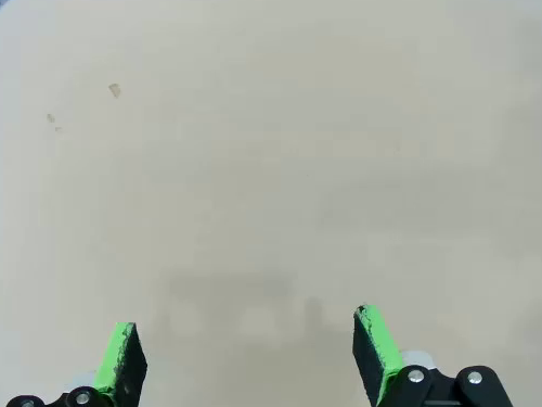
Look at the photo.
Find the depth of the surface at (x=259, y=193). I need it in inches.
9.7 inches

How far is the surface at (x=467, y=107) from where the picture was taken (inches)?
9.6 inches

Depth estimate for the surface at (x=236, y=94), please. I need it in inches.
10.1 inches

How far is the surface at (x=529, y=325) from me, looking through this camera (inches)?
8.7 inches

